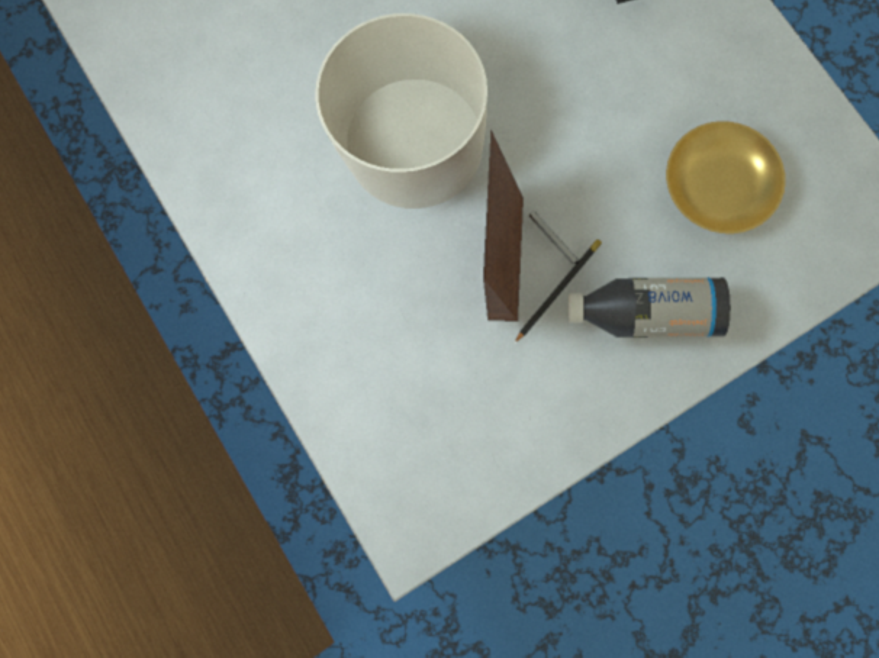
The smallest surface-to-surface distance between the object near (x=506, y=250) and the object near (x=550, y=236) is 7 millimeters.
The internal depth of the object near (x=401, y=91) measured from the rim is 122 millimeters.
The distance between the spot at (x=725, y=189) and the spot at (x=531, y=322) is 263 millimeters.
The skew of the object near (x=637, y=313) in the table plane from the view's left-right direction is 0°.
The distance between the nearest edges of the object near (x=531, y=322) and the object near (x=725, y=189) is 87 millimeters.
